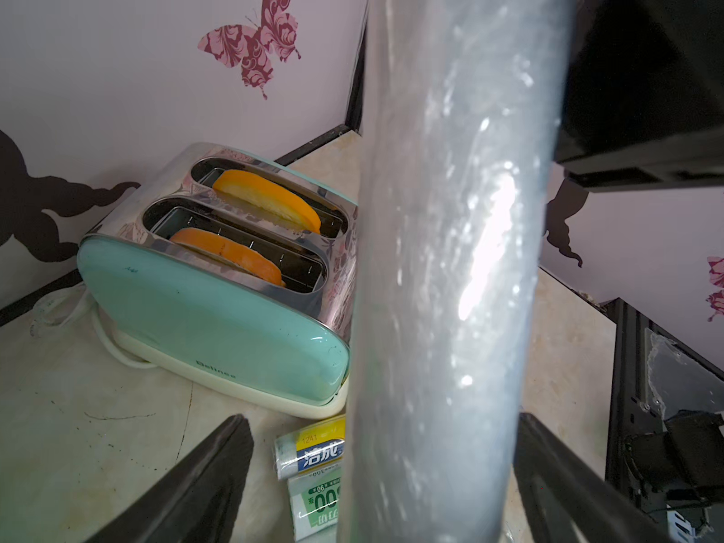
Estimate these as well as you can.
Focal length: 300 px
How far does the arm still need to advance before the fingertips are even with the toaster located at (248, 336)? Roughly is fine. 13 cm forward.
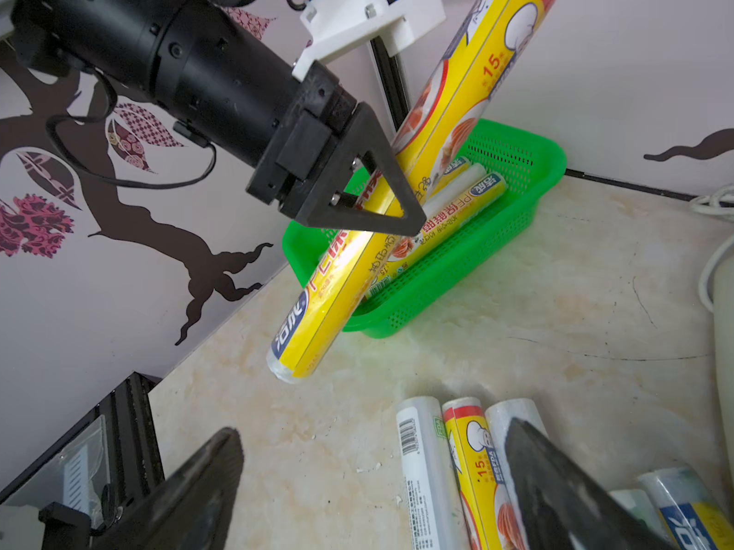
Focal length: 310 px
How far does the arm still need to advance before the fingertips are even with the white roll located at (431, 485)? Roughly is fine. 10 cm forward.
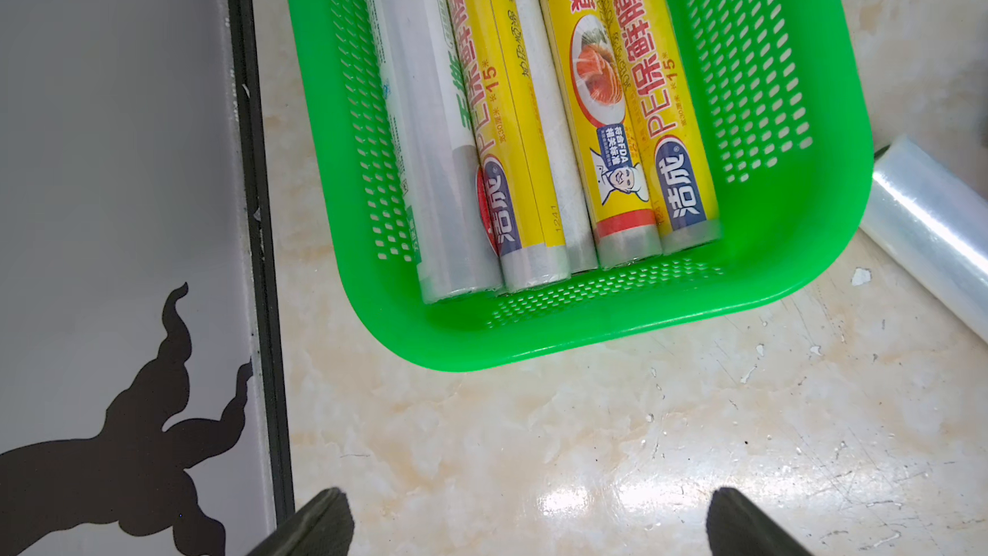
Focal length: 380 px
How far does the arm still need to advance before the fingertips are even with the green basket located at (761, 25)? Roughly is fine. 18 cm forward.
